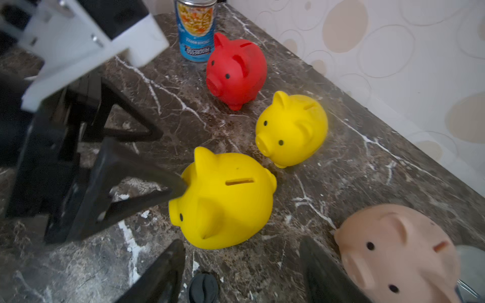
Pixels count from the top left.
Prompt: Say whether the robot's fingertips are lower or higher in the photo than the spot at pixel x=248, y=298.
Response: higher

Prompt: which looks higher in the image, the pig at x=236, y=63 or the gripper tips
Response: the pig at x=236, y=63

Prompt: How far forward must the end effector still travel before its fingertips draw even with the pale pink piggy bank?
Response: approx. 43 mm

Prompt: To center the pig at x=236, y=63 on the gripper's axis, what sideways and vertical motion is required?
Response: left 11 mm; up 83 mm

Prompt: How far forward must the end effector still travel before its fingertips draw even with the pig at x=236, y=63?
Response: approx. 240 mm

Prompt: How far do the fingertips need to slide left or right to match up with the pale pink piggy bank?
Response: right 158 mm

